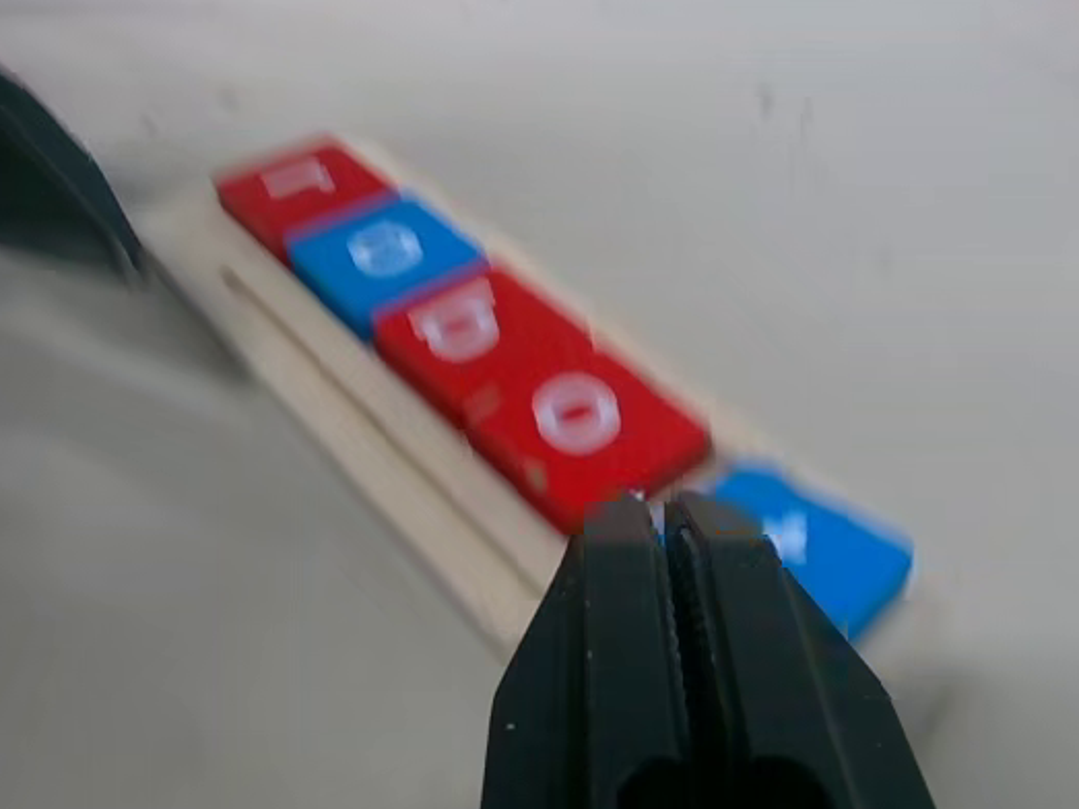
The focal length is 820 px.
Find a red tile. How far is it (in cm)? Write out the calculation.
Pixel: (475, 333)
Endpoints: (407, 380), (543, 299)
Size in the image = sqrt((543 - 407)^2 + (380 - 299)^2) = 158 px
Physical size ≈ 3.1 cm
Depth = focal length * physical size / size in the image = 820 * 3.1 / 158 = 16.1 cm
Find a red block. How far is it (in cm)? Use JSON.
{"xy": [310, 182], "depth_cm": 18.6}
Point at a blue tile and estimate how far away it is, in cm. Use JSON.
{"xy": [362, 261], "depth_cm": 16.8}
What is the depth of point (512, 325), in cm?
15.4
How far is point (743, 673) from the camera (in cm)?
6.4
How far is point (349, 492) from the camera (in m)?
0.138
